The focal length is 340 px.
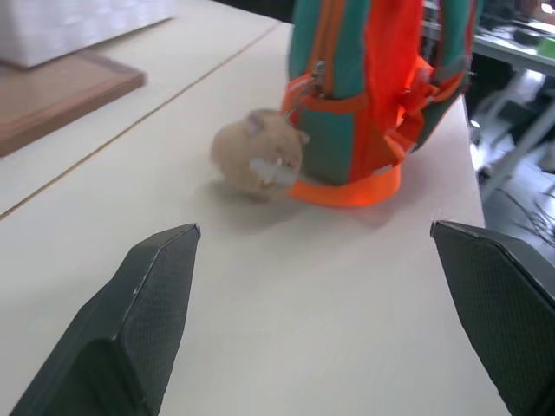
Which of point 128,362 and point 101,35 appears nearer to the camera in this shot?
point 128,362

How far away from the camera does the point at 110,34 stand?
18.57 inches

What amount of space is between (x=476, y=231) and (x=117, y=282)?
8.2 cm

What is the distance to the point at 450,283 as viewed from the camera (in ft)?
0.31

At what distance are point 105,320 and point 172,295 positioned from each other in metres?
0.02

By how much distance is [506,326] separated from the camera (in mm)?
69

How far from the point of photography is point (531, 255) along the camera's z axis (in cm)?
7.0

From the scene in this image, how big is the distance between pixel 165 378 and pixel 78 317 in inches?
0.90

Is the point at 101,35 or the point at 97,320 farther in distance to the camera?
the point at 101,35

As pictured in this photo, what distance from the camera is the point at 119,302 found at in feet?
0.20

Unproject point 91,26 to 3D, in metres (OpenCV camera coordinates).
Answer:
(-0.241, -0.239, 0.440)

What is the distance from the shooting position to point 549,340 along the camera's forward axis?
5.9cm

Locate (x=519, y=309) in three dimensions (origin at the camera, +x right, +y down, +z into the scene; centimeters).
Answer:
(4.7, 1.9, 6.5)

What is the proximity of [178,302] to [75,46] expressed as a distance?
47.9cm

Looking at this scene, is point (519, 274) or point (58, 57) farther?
point (58, 57)

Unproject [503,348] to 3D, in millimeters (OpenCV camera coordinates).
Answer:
(47, 29, 70)

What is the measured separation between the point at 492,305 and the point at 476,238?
0.61 inches

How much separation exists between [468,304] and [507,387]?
0.02 meters

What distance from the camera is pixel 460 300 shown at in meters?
0.09

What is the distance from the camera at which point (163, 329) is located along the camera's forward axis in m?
0.07

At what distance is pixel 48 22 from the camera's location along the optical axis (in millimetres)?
388
